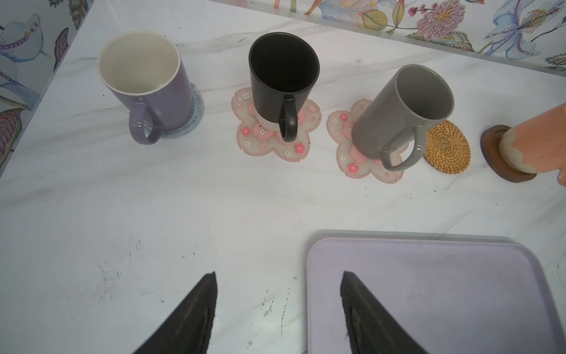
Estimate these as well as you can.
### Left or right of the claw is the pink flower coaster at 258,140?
left

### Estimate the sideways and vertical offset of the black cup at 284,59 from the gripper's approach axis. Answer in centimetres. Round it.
right 1 and up 9

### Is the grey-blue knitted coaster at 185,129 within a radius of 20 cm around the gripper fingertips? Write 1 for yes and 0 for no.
0

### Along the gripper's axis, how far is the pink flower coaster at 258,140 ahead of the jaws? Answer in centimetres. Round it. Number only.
24

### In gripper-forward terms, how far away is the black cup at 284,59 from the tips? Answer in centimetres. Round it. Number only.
25

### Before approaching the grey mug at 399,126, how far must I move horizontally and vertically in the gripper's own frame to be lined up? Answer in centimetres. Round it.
right 15 and up 2

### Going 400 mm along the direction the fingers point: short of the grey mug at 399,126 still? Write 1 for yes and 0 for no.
0

